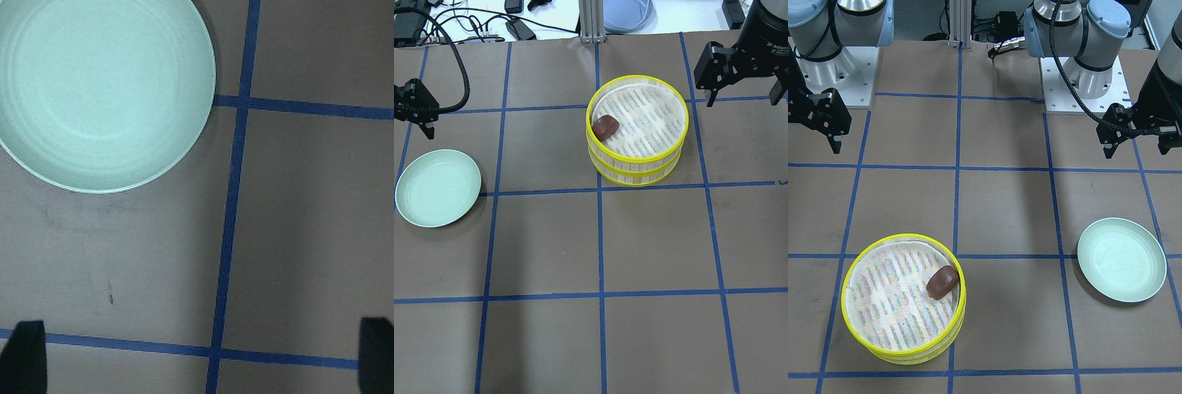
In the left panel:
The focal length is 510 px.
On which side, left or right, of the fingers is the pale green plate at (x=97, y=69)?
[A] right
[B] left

[B] left

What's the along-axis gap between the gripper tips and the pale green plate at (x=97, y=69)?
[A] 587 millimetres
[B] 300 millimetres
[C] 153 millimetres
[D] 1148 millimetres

[B] 300 millimetres

